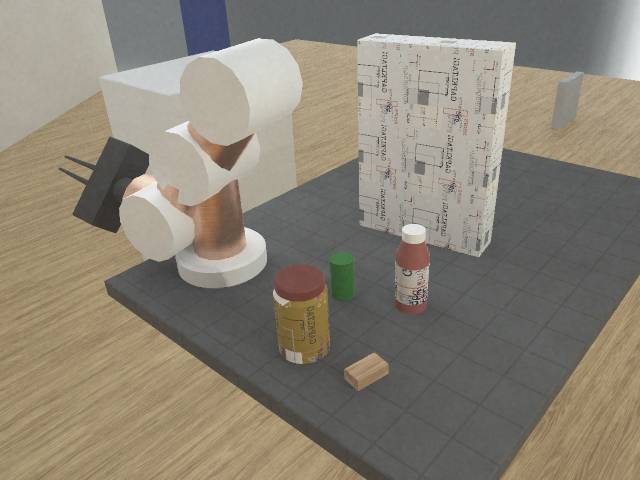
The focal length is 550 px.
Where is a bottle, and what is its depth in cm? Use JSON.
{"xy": [412, 270], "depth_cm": 71.2}
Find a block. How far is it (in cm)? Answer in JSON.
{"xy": [366, 371], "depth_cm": 63.3}
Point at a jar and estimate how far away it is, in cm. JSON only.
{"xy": [301, 313], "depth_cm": 62.6}
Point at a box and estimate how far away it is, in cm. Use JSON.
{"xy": [432, 135], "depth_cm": 81.5}
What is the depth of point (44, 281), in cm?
224.0
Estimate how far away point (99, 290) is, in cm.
216.5
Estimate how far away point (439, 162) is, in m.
0.828
